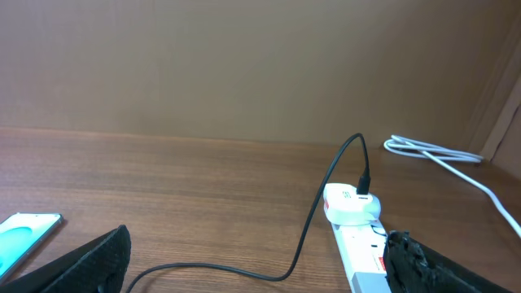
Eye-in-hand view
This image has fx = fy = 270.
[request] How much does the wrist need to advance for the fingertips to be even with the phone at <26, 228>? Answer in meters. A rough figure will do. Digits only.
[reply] 0.19
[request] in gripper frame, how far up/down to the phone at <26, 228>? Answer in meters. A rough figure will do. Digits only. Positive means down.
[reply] 0.16
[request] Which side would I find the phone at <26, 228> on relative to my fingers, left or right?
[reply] left
